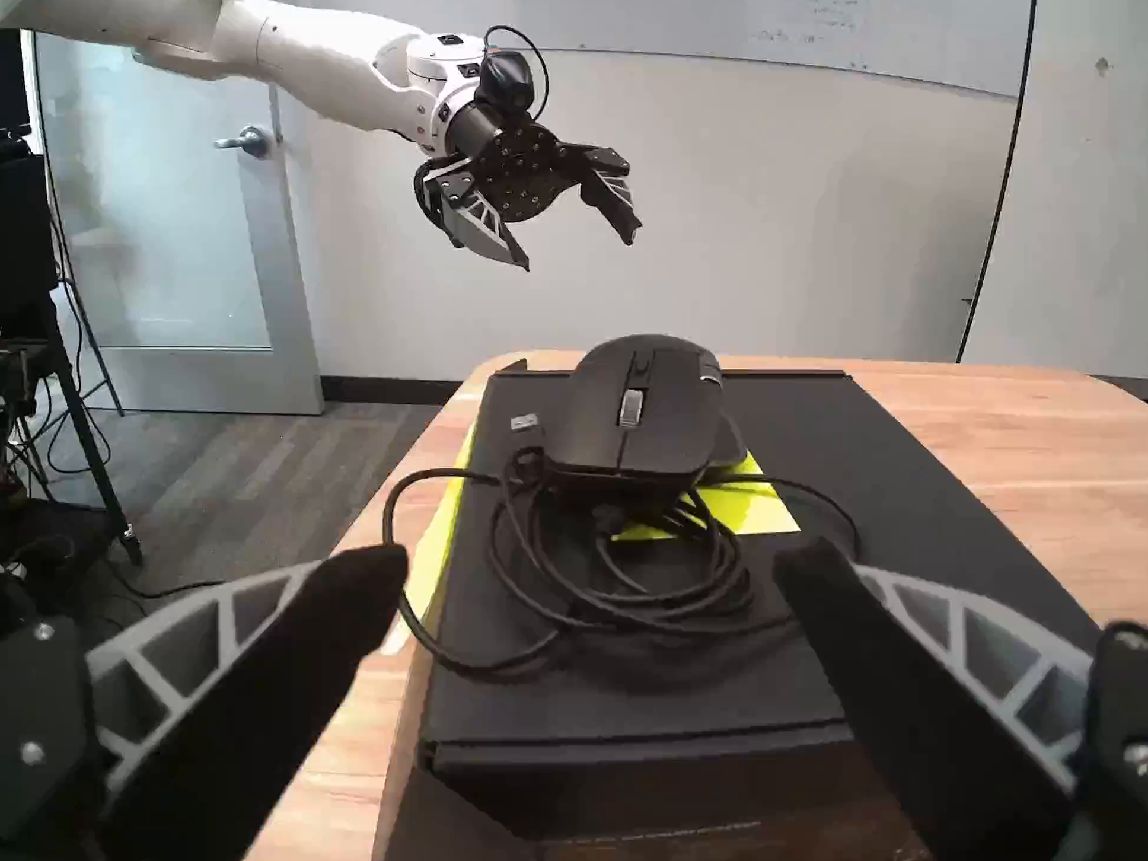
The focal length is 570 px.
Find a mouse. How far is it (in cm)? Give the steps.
Pixel: (640, 423)
Edge pixels: (564, 406), (724, 415)
Size in the image = √((724 - 564)² + (415 - 406)²) = 160 px
Actual size ≈ 5.6 cm
Depth = focal length · actual size / size in the image = 570 · 5.6 / 160 = 19.9 cm
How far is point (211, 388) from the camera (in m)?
2.10
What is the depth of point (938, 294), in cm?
200.5
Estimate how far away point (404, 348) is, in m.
2.15
